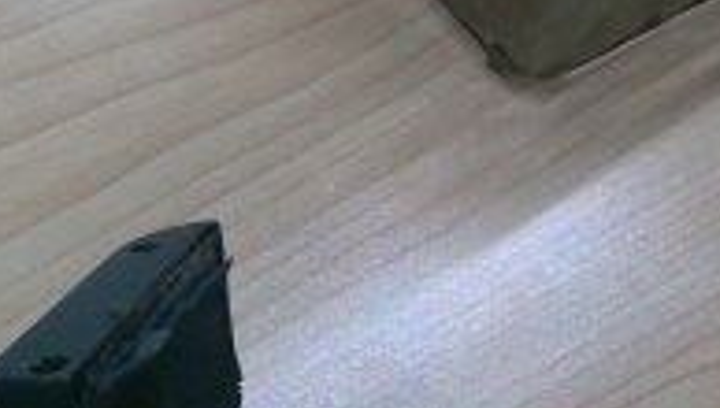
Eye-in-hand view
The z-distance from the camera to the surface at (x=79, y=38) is 7.1 inches.
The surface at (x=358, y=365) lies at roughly 5.6 inches from the camera.
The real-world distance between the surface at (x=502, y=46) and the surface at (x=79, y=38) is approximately 3.5 inches.
